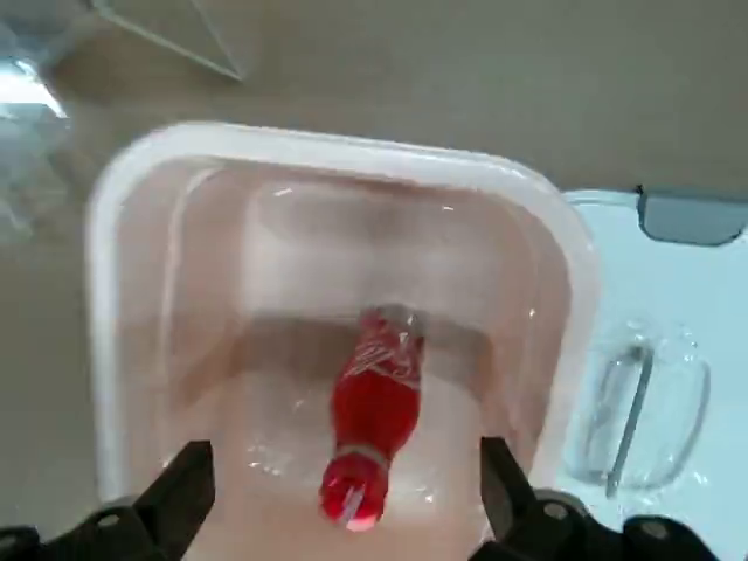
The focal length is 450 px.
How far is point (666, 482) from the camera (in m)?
0.357
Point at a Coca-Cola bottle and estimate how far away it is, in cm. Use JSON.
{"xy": [375, 406], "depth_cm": 23.8}
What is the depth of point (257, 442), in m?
0.387
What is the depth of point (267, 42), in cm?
31.6
